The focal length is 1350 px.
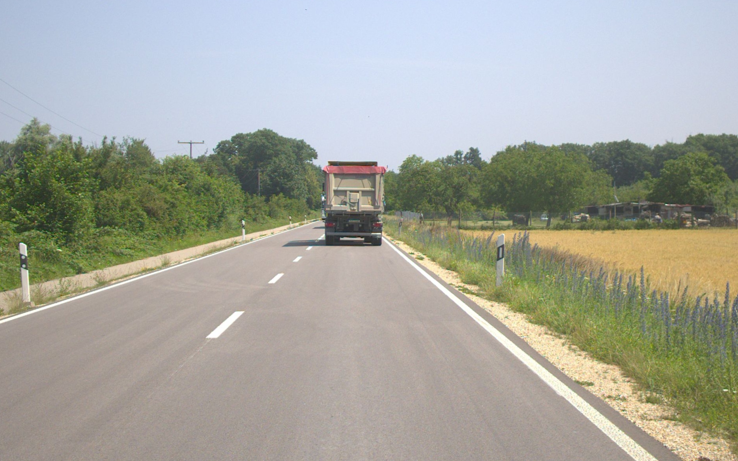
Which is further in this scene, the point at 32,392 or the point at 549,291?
the point at 549,291

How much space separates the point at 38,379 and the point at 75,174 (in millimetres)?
35005

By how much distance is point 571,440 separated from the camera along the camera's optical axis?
9.19m

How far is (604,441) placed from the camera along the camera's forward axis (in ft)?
29.4

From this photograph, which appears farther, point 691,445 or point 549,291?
point 549,291

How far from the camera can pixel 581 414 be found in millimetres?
10238

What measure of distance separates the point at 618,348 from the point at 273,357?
149 inches

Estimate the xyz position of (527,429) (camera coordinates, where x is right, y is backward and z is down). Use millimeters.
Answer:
(1110, -9492, 1385)

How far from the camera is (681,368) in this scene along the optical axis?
41.0 feet

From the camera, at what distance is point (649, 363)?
1312cm

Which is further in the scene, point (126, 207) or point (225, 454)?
point (126, 207)

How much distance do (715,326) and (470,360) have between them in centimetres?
245

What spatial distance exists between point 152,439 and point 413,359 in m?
5.28

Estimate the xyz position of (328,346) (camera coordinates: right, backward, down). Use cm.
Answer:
(-45, -1503, 129)

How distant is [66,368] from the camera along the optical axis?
13353 millimetres

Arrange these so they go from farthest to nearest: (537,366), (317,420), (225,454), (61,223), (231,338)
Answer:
1. (61,223)
2. (231,338)
3. (537,366)
4. (317,420)
5. (225,454)

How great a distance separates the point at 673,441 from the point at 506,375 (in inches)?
137

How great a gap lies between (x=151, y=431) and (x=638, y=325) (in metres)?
8.26

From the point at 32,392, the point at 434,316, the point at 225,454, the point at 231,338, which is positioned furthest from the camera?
the point at 434,316

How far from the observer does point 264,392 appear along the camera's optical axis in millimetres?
11194

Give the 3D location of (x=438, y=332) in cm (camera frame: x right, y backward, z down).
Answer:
(88, -1693, 127)

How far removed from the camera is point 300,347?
48.8 feet

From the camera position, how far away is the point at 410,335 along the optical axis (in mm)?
16552
